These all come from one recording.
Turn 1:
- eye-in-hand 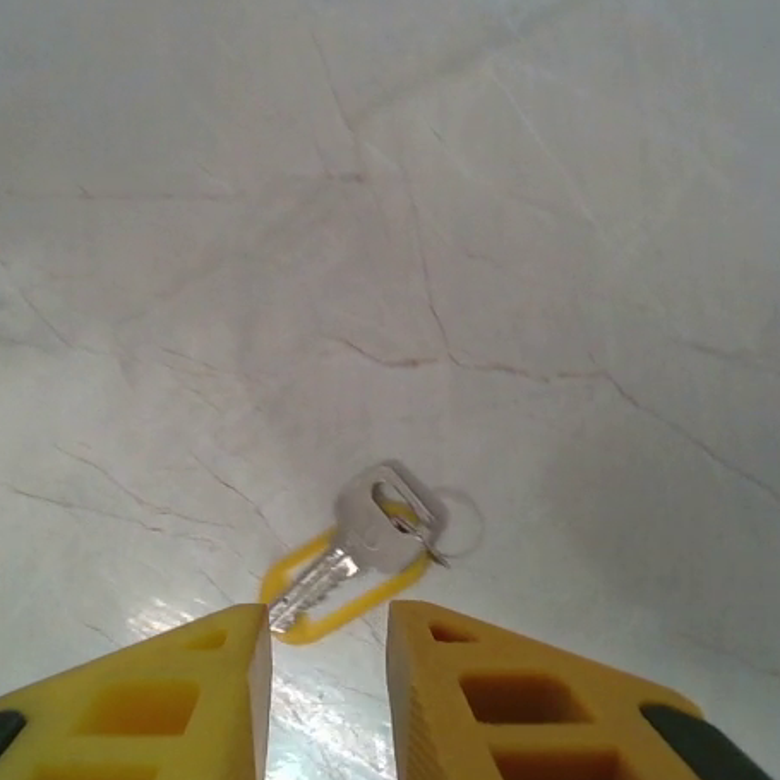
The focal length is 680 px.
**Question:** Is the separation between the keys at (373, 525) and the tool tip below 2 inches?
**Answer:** No

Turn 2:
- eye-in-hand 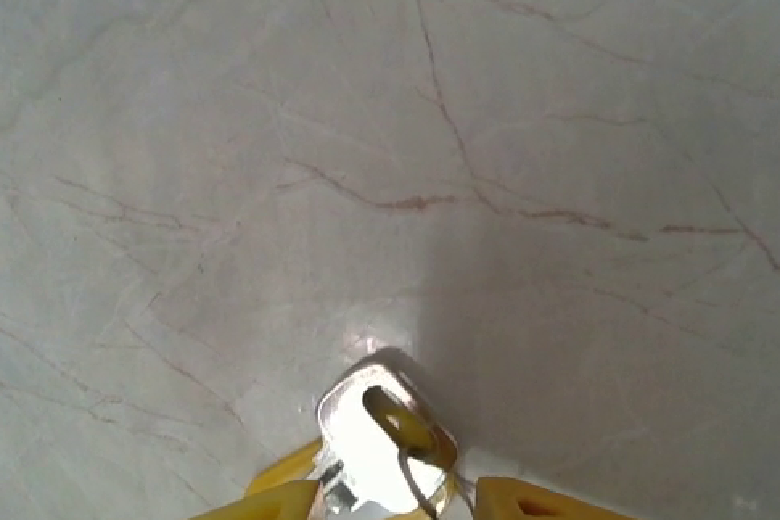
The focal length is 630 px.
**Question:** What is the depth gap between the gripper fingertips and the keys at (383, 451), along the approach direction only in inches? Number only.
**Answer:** 0.6

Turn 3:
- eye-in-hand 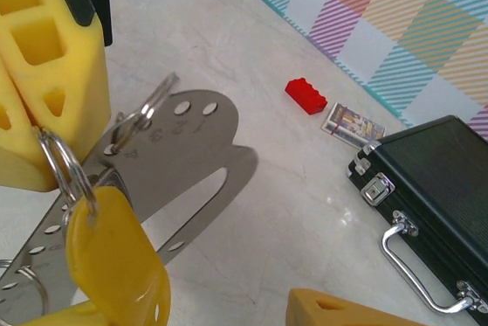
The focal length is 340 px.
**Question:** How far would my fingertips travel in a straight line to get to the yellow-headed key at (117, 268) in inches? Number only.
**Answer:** 1.2

